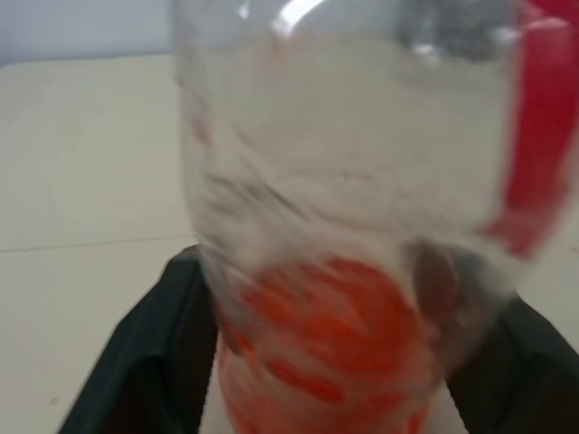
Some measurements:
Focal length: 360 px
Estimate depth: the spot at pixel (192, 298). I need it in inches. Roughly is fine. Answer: 3 inches or so.
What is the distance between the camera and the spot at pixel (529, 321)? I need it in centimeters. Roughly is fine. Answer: I'd estimate 7 centimeters.
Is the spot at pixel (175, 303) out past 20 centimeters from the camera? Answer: No.
